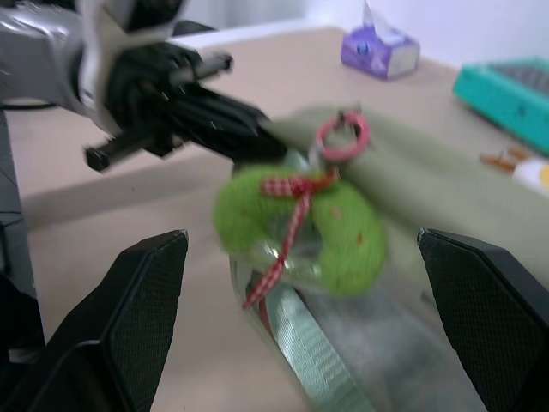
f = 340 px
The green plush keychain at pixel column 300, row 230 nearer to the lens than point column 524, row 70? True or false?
True.
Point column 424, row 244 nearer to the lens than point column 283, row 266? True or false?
True.
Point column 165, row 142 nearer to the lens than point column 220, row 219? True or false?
False.
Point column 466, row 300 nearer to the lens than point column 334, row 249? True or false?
True.
